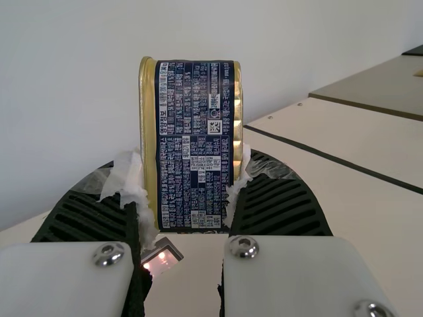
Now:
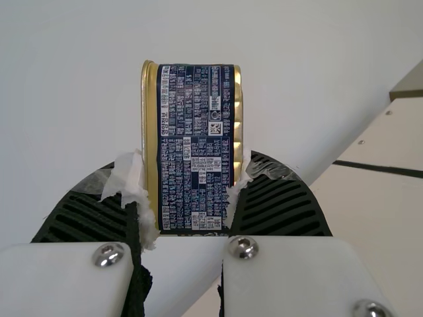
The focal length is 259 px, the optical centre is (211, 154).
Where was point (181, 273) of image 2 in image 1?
[76, 174]
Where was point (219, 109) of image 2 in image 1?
moved
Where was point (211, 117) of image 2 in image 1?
moved
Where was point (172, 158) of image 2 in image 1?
moved
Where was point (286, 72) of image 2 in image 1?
[226, 32]
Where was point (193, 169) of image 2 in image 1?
moved
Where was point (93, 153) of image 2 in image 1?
[14, 19]
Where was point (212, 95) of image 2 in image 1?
moved
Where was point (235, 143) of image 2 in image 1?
moved
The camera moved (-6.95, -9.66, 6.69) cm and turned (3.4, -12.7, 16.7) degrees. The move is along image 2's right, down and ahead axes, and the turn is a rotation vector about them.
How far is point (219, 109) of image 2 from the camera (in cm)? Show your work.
In image 1: it moved, so can't triangulate
Estimated depth ≈ 11.4 cm
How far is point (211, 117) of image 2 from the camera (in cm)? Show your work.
In image 1: it moved, so can't triangulate
Estimated depth ≈ 11.4 cm
